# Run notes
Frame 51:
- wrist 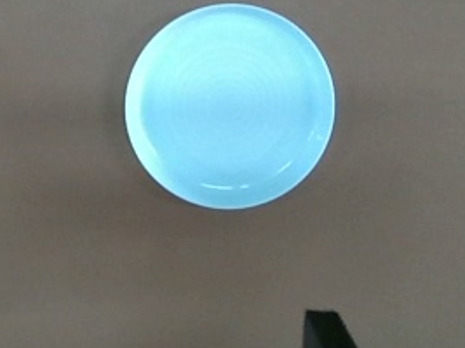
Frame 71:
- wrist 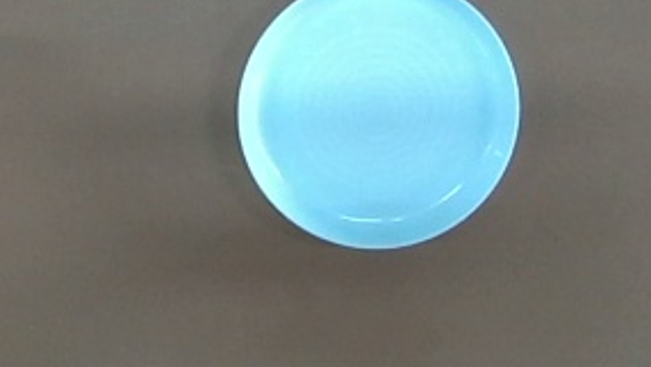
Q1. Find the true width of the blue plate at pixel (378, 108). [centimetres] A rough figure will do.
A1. 18

